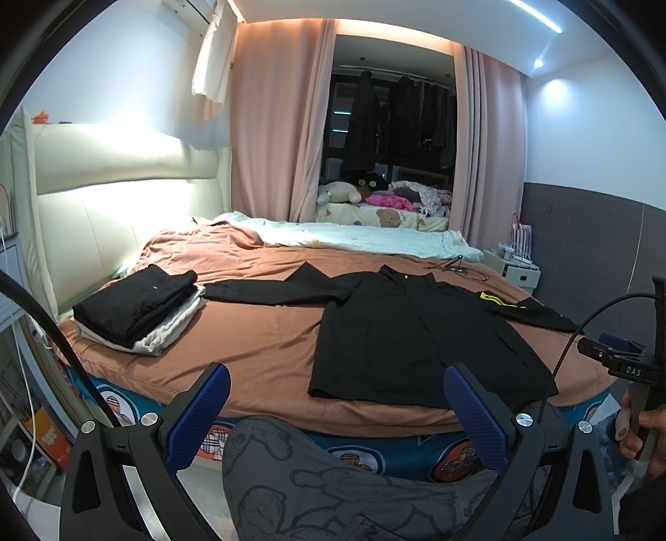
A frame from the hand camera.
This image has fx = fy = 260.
Operator: Taking 5 metres as the threshold, is the spot at 341,108 beyond it from the camera? True or false?
Robot: false
Operator: Which lies at a shorter distance from the camera: the spot at 214,218 or the spot at 420,194?
Robot: the spot at 214,218
Operator: Is the spot at 248,372 in excess of 0.8 metres from the lens? True or false?
Robot: false
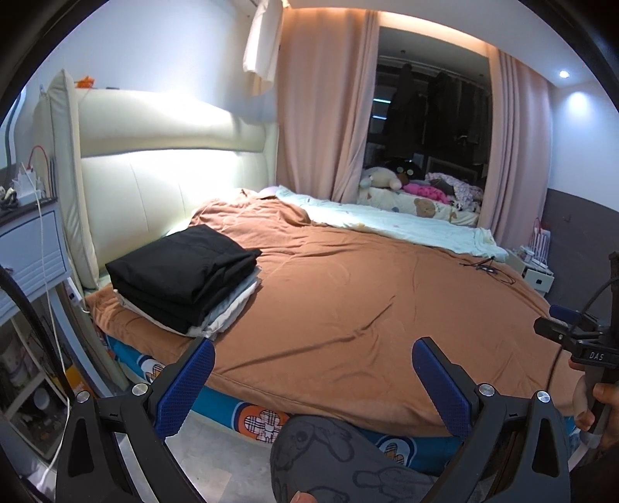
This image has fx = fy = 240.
Operator: Taking 3 metres as the threshold, is the spot at 225,158 beyond it from the camera? True or false?
Robot: false
Operator: Which lies at a shorter distance from the camera: the spot at 264,134 or the spot at 488,263?
Robot: the spot at 488,263
Operator: Is the spot at 366,262 in excess of 0.6 metres from the lens? True or false?
Robot: true
